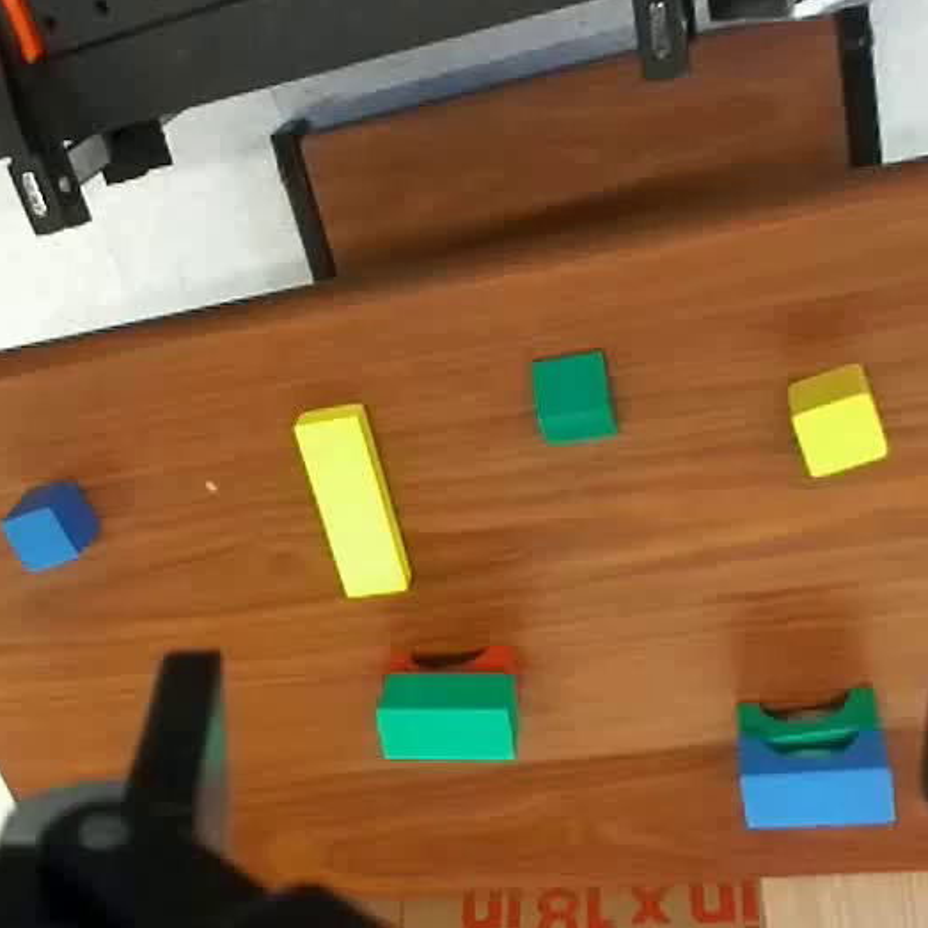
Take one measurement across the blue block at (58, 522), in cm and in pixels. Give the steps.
True size ≈ 4.2 cm
Edges: (12, 548), (91, 504)
Size in the image = √((91 - 12)² + (548 - 504)²) = 90 px
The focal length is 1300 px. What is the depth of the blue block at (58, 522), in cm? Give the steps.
Depth = focal length × true size / size in the image = 1300 × 4.2 / 90 = 60.7 cm
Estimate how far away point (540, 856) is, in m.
0.696
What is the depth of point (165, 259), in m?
1.318
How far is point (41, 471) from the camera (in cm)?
63.3
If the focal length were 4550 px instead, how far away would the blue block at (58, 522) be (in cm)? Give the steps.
Depth = focal length × true size / size in the image = 4550 × 4.2 / 90 = 212.3 cm
